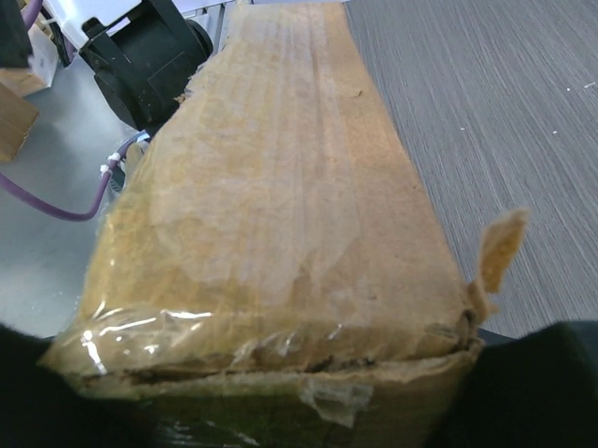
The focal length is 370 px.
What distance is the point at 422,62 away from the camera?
39.3 centimetres

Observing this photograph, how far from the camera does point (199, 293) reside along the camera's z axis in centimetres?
4.8

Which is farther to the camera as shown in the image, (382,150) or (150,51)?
(150,51)

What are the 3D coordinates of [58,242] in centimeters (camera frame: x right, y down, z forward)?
(-24.0, 1.9, 36.5)

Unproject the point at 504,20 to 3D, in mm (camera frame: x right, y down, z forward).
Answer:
(226, -225, 400)

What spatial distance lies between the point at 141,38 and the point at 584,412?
31.4 centimetres

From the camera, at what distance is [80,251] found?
35.2cm

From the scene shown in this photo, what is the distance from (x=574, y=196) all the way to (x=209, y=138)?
0.302m

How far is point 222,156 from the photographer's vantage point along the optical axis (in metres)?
0.069

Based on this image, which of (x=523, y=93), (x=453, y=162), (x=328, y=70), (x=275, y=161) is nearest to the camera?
(x=275, y=161)

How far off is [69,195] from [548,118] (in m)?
0.483

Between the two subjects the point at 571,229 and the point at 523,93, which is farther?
the point at 523,93

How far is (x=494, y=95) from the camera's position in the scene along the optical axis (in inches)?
13.60

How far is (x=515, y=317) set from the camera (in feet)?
0.783

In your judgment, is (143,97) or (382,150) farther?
(143,97)

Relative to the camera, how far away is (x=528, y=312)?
23.9 centimetres

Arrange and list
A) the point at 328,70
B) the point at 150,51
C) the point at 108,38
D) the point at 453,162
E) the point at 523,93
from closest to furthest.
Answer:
the point at 328,70 → the point at 108,38 → the point at 150,51 → the point at 453,162 → the point at 523,93

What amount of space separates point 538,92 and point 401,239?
0.367m

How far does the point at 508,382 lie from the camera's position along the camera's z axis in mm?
31

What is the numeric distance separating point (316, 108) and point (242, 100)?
1.8 cm

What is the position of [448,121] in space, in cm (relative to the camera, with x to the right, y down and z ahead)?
(13.9, -9.5, 34.1)

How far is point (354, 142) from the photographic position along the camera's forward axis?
7.8 cm

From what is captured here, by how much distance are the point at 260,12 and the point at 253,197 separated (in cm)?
11.4
